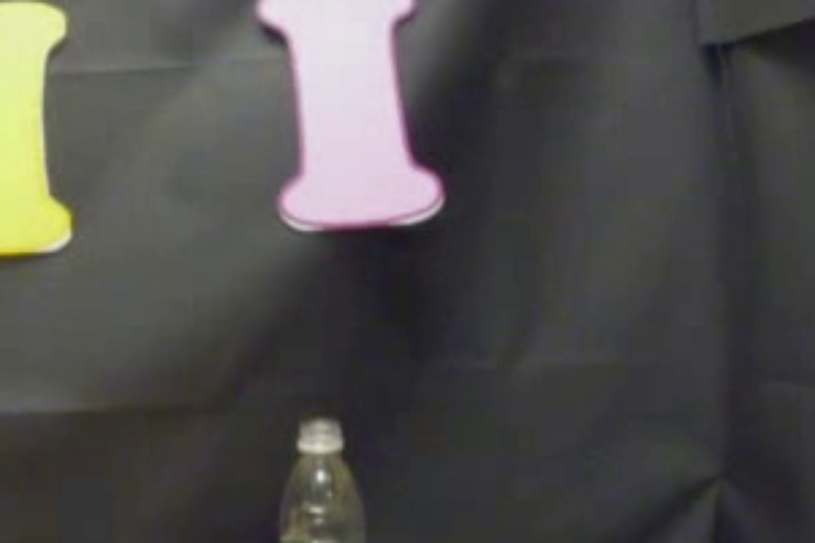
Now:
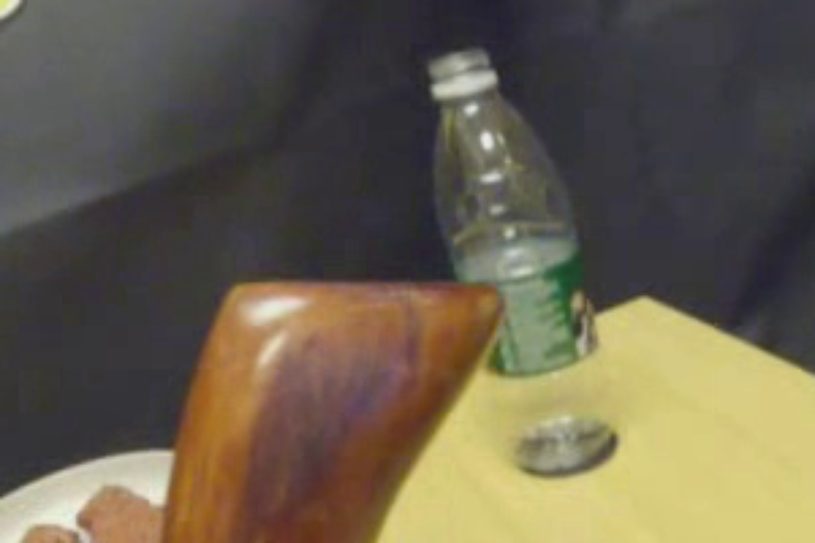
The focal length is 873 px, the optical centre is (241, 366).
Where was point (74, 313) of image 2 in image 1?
[30, 482]
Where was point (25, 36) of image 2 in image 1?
[63, 270]
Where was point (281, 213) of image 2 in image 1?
[203, 460]
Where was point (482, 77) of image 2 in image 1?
[331, 441]
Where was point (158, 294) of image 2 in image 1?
[94, 490]
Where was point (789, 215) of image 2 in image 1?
out of view
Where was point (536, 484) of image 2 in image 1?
out of view
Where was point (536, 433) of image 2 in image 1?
out of view
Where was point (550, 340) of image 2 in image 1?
out of view
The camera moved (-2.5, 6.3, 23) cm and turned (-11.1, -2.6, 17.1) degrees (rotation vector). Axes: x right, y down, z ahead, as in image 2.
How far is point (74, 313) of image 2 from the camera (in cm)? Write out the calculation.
Match in image 1: (30, 482)
Lens distortion: too large to triangulate
Depth by eye ≈ 64.8 cm
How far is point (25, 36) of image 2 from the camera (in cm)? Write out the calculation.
Match in image 1: (63, 270)
Lens distortion: too large to triangulate
Depth by eye ≈ 58.7 cm
